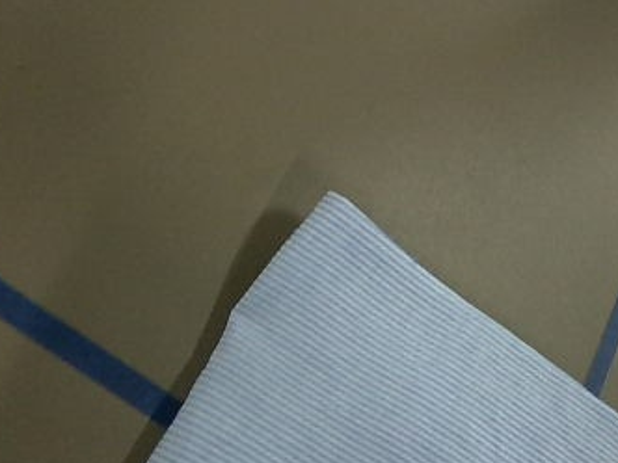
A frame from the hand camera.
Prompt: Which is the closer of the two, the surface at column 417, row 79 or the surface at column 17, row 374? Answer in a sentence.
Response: Pretty sure it's the surface at column 17, row 374.

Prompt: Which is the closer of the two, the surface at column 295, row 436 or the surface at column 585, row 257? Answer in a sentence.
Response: Pretty sure it's the surface at column 295, row 436.

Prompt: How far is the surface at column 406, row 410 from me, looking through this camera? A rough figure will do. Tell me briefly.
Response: Roughly 33cm from the viewpoint.

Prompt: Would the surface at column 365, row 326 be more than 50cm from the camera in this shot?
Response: No

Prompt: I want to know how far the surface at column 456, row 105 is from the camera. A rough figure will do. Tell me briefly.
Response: Roughly 37cm.

